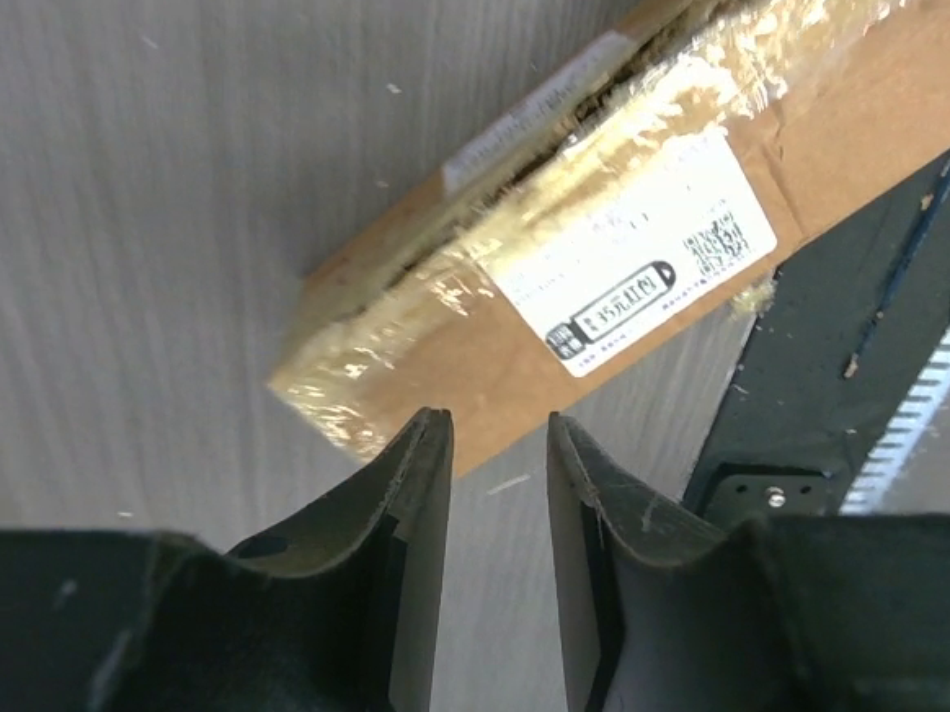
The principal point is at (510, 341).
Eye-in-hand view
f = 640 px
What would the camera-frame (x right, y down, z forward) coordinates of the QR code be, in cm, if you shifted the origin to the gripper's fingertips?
(6.5, -4.6, 4.2)
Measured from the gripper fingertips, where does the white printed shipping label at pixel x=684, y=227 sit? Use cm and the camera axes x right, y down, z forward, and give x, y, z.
(5.4, -5.1, 3.6)
